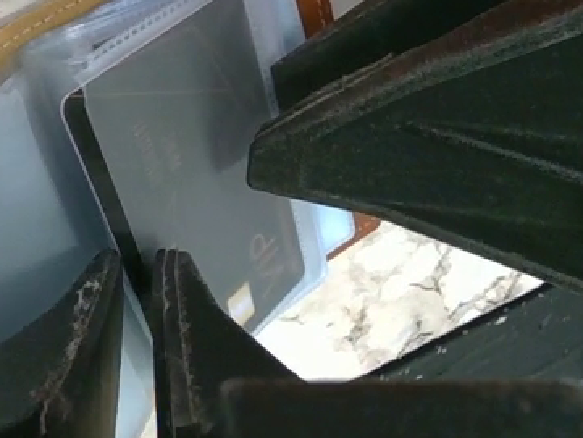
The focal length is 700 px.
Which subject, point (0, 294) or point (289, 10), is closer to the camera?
point (0, 294)

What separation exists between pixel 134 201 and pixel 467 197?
0.068 meters

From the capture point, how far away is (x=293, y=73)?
0.165m

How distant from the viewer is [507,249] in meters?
0.145

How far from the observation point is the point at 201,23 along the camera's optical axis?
15.0 cm

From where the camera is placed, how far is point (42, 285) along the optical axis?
0.480ft

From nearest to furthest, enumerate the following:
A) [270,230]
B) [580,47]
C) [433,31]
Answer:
[580,47] → [433,31] → [270,230]

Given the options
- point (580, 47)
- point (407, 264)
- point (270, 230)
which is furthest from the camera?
point (407, 264)

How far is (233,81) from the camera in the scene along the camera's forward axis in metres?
0.160

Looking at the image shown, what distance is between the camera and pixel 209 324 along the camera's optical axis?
99 millimetres

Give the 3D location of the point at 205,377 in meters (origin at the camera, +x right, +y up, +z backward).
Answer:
(-0.010, -0.018, -0.081)

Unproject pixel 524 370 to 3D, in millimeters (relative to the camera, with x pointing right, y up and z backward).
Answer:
(101, -67, -334)

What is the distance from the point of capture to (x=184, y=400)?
0.237 feet

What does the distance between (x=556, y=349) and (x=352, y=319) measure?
0.142 meters

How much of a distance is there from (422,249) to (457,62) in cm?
13.8

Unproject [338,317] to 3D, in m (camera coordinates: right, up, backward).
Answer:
(0.014, -0.033, -0.241)

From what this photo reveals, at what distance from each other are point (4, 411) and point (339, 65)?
4.58 inches

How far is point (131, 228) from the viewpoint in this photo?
147 millimetres

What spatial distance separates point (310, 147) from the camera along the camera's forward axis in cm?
14.4

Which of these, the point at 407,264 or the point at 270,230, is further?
the point at 407,264

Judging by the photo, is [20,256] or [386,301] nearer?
[20,256]

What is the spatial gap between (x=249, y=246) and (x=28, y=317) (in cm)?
5.8

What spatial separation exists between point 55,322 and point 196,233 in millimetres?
67
